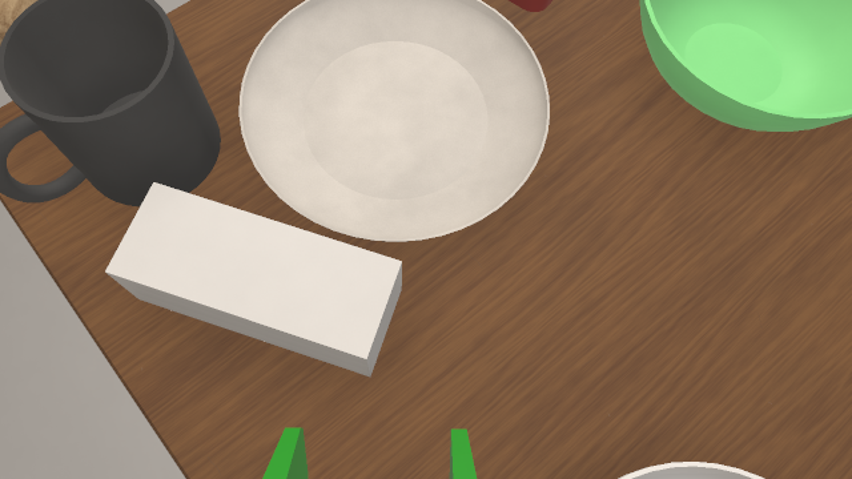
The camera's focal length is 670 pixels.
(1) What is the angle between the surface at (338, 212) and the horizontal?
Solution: Approximately 27°.
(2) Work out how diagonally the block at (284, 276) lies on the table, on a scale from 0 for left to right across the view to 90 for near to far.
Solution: Approximately 18°.
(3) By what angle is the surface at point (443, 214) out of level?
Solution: Approximately 26°.
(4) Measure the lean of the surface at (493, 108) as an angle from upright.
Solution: Approximately 71°.
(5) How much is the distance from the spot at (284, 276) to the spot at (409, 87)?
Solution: Approximately 17.0 cm.
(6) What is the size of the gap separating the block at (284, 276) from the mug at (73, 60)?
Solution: Approximately 1.3 cm.
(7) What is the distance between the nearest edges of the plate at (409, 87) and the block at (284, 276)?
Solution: Approximately 1.4 cm.
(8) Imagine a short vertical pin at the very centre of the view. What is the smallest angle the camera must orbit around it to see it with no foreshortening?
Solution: Approximately 68°.
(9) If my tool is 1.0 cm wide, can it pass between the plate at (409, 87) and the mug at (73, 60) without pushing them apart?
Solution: Yes.
